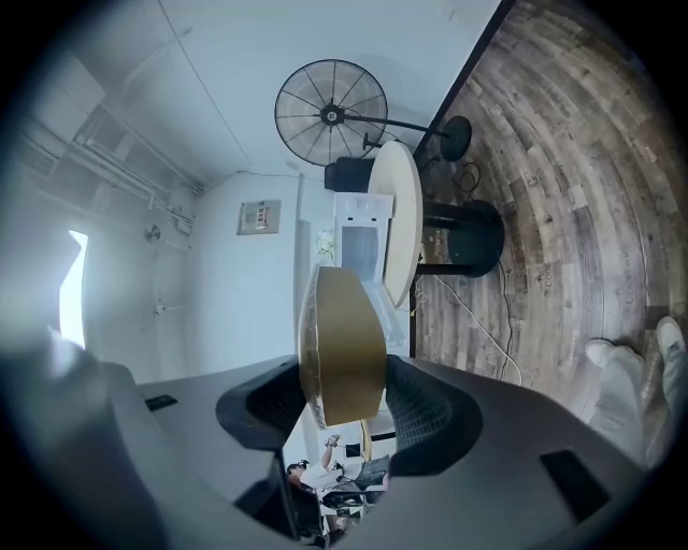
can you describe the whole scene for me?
it's a sideways fisheye view of a room with pale walls and a grayish wood-look floor. a gripper with dark jaws is holding a tan object in front of a round-topped table, with a large fan standing nearby. there are people in the background and someone's light shoes at the edge of the view.
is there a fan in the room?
yes, there's a big round fan on a stand by the wall.
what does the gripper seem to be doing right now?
it seems to be holding a tan and gold-colored object between its dark jaws, maybe to move it somewhere.
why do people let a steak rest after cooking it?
resting helps the meat hold on to more of its juices when you cut it.
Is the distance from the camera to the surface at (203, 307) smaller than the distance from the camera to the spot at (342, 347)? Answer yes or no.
no
